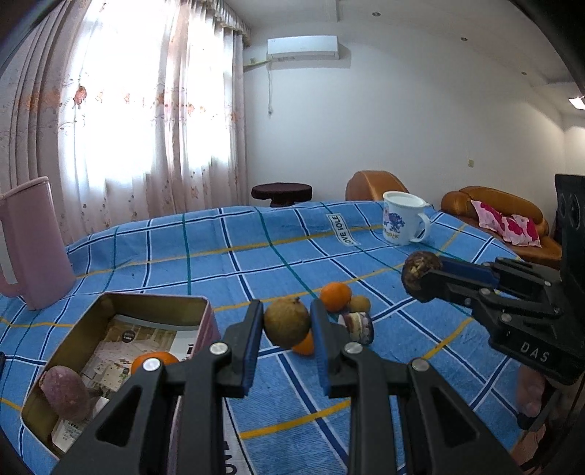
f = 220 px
<question>Which horizontal direction in the frame leads the open tin box at (205, 318) to the small round jar?</question>
<answer>right</answer>
<question>Estimate the width of the brownish-green round fruit at (287, 325): is it below 2 inches? (Y/N)</question>
<answer>Y</answer>
<question>Compared with the open tin box at (205, 318), is the small tan fruit at (359, 303) on the right or the left in the picture?</question>
<answer>right</answer>
